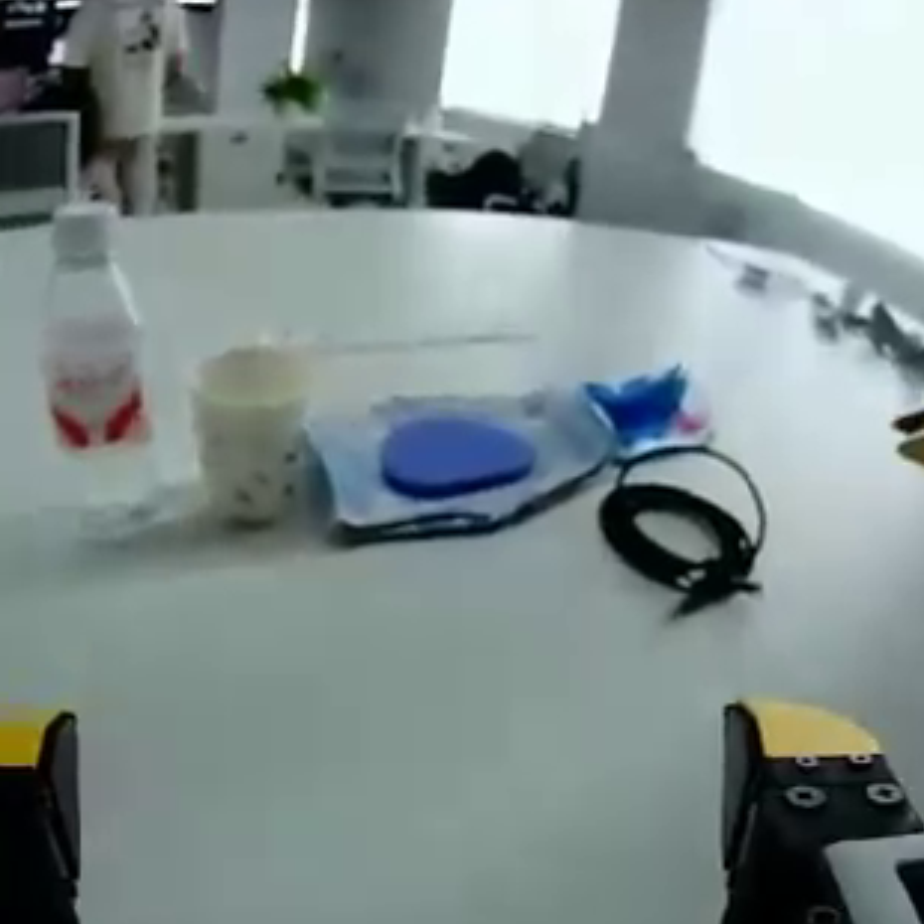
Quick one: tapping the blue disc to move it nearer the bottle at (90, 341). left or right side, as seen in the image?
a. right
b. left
a
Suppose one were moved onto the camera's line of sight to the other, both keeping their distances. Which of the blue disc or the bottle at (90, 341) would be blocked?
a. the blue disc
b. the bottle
a
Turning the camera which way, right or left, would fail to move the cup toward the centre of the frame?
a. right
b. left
a
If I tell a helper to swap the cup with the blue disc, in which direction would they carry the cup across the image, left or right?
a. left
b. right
b
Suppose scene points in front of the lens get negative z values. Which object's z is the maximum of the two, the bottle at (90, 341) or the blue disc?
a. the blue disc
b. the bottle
b
